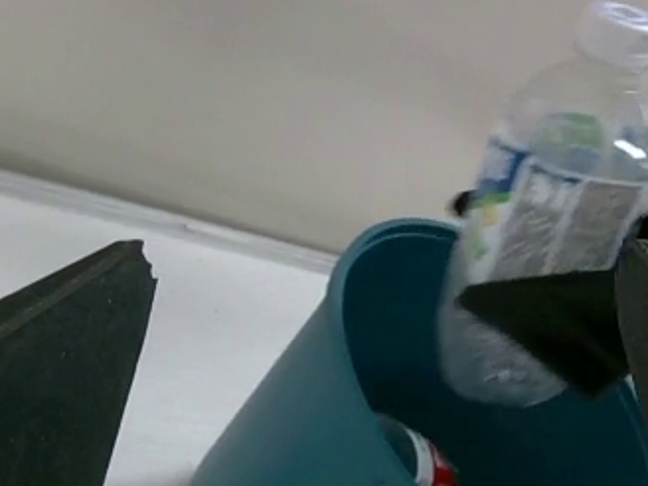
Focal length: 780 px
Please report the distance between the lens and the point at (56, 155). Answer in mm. 752 mm
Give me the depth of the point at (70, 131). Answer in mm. 735 mm
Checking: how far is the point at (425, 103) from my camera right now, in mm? 787 mm
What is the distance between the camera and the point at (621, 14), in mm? 299 mm
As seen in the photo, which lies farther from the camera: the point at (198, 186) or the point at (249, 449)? The point at (198, 186)
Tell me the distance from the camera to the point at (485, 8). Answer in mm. 712 mm
